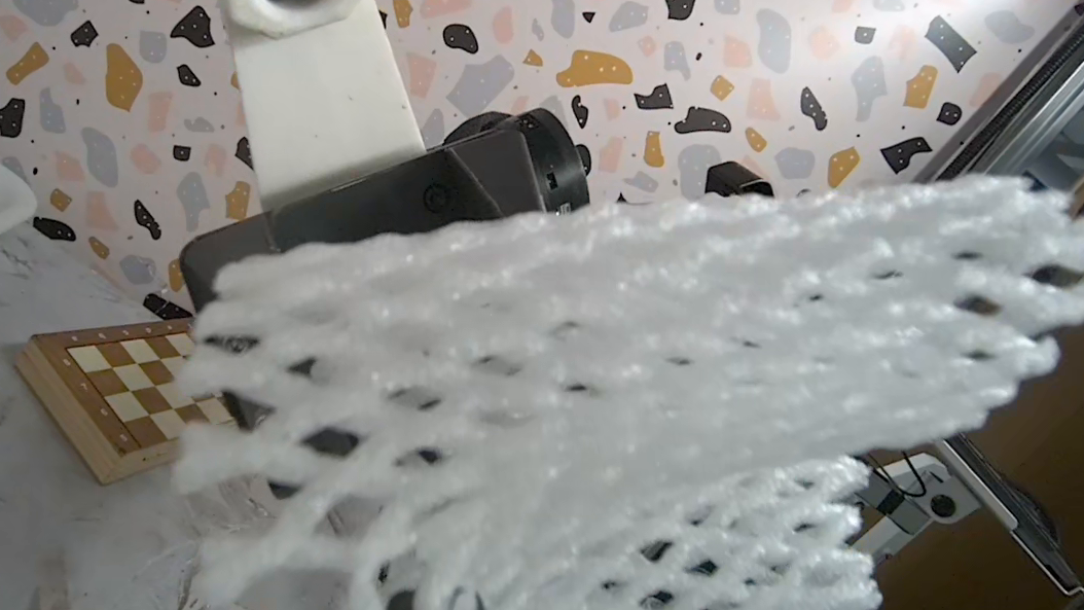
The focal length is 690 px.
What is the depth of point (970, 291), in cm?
8.8
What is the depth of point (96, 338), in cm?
56.4
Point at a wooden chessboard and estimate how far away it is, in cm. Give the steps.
Pixel: (98, 375)
Opposite edges: (95, 328), (157, 465)
Apparent size = √((157 - 95)² + (465 - 328)²) = 150 px
Physical size ≈ 12.4 cm
Distance = focal length × physical size / apparent size = 690 × 12.4 / 150 = 57.0 cm
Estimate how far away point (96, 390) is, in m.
0.522
